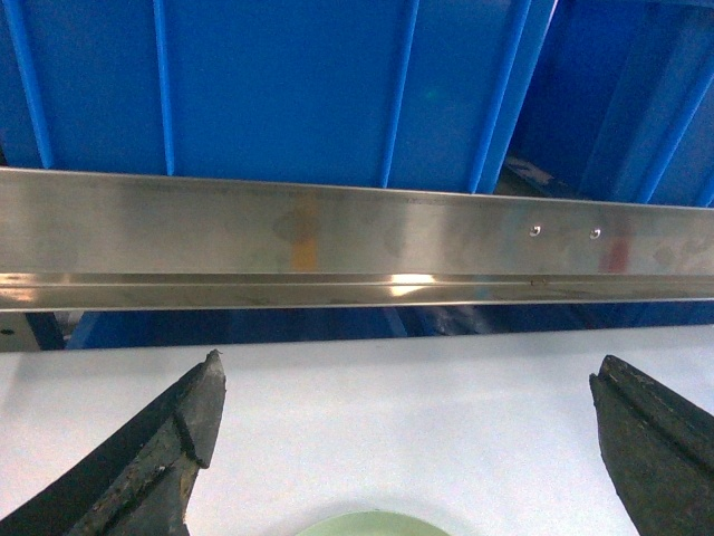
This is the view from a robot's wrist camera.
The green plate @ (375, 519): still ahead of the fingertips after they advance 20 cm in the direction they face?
No.
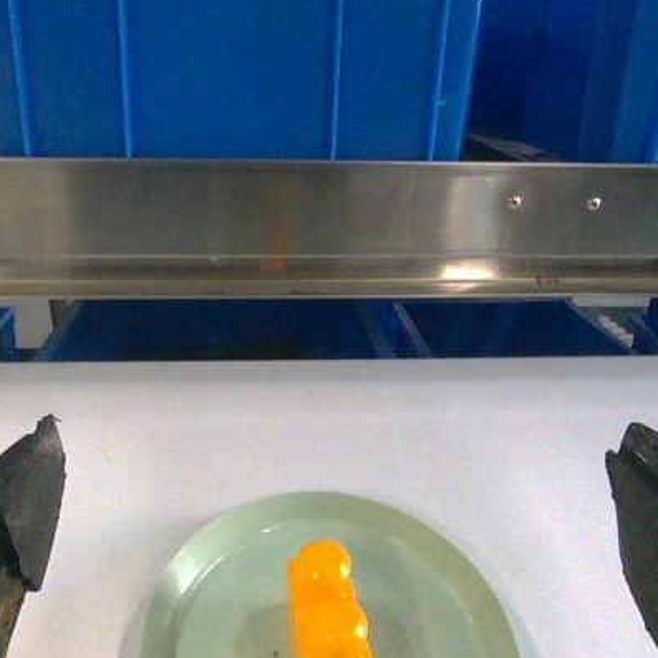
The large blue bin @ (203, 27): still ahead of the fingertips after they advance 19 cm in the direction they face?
Yes.
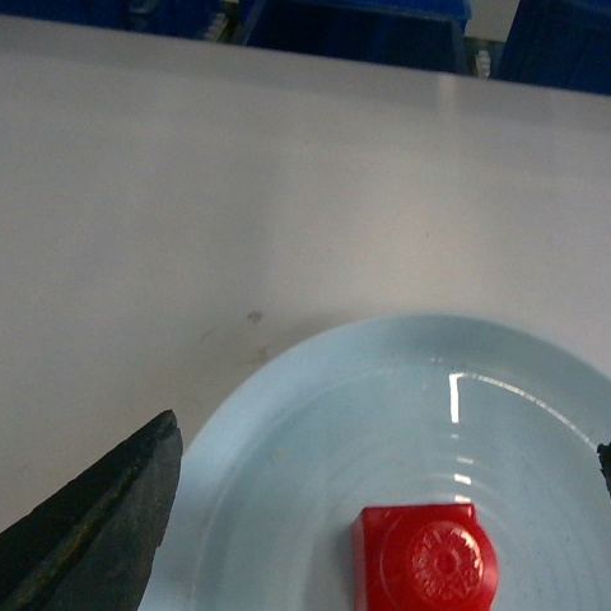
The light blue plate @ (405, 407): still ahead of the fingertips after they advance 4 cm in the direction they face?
Yes.
